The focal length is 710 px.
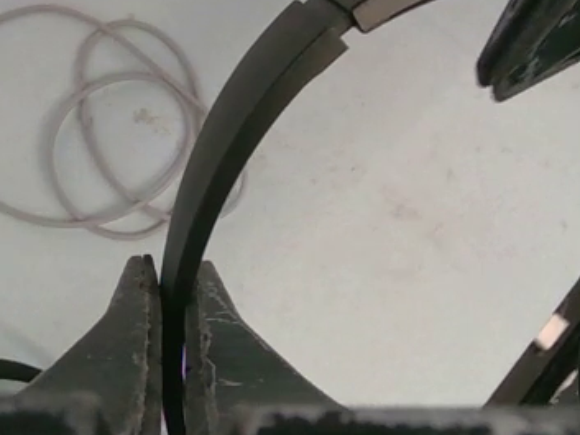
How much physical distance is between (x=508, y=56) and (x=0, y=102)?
1.070 feet

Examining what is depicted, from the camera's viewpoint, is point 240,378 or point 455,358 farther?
point 455,358

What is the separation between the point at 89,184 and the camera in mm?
427

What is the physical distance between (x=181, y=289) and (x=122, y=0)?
1.259 feet

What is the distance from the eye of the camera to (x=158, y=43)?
0.452 metres

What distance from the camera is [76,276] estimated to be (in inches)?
16.31

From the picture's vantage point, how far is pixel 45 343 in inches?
15.90

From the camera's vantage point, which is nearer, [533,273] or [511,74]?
[511,74]

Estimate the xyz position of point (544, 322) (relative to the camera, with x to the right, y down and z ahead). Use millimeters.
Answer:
(149, 62, 448)

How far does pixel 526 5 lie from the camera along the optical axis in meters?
0.217

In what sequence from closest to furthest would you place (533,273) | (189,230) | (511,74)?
(189,230), (511,74), (533,273)

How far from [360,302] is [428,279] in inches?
1.72

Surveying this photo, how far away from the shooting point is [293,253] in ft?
1.428

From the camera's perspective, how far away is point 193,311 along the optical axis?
0.111m

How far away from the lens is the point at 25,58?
1.439 ft

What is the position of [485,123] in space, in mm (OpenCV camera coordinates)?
(122, -60, 470)

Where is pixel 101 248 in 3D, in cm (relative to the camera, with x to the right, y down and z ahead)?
(-11.5, 1.9, 42.0)

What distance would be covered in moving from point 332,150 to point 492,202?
10.3 centimetres

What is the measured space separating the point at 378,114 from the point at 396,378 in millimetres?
163

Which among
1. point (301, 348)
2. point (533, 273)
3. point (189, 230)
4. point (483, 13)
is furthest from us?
point (483, 13)

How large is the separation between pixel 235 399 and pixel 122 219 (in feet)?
1.184

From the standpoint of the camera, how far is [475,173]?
1.515 feet

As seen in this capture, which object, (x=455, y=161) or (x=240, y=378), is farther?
(x=455, y=161)
